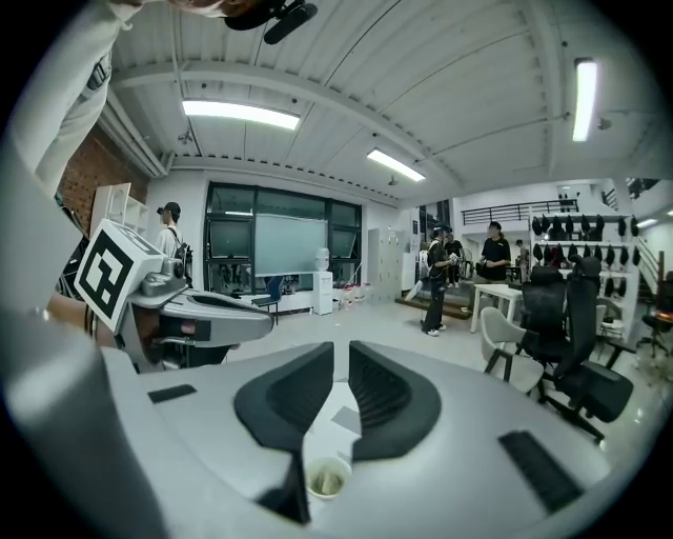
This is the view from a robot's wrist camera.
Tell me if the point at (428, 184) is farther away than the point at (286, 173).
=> yes
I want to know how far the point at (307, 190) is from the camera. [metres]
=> The camera is 3.27 m from the point at (307, 190).
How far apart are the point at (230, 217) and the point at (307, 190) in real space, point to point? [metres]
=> Roughly 1.70 m.
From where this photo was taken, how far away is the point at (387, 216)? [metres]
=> The depth is 4.30 m.
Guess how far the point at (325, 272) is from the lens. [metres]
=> That's 3.02 m.
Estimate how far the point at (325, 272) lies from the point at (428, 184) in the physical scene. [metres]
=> About 3.10 m.
